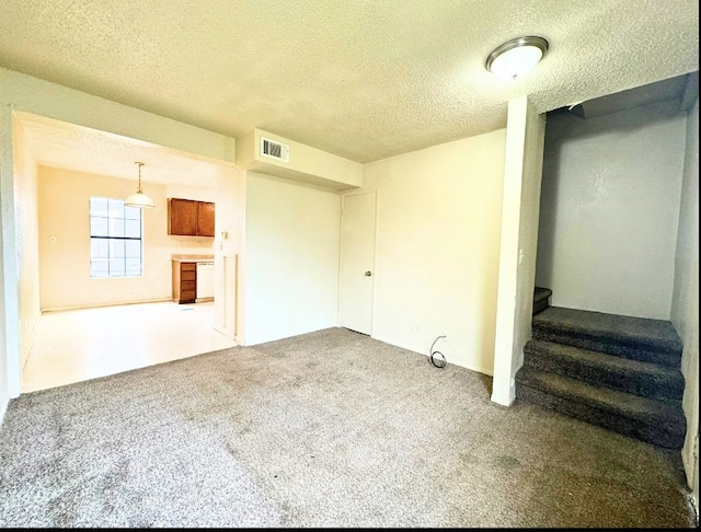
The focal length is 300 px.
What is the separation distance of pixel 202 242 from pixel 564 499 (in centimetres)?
776

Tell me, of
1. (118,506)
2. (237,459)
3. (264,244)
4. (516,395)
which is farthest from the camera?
(264,244)

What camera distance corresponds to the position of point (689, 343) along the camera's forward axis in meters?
2.01

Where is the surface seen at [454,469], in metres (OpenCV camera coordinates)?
(0.61, 1.20, 1.78)

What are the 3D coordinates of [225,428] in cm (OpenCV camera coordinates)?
(-88, 114, 210)

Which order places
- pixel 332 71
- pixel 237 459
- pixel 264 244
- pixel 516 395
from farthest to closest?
1. pixel 264 244
2. pixel 516 395
3. pixel 332 71
4. pixel 237 459

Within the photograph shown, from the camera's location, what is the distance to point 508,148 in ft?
8.21

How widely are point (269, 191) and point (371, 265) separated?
1755mm

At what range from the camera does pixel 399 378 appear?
3029mm

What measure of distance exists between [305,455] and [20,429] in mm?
1948

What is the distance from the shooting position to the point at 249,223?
3.83 meters

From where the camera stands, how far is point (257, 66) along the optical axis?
85.2 inches

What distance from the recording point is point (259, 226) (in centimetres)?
392

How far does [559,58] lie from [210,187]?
6647 mm

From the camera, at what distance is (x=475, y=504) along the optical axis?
153 centimetres

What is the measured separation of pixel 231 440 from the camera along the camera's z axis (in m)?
1.98

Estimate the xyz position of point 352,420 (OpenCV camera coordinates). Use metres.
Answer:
(0.01, 1.16, 2.25)

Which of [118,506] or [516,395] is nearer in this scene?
[118,506]

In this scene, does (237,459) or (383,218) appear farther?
(383,218)

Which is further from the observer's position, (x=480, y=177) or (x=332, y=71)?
(x=480, y=177)

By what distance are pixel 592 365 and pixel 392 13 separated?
295 centimetres

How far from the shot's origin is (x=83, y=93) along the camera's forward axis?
2.65 metres

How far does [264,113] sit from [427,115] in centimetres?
158
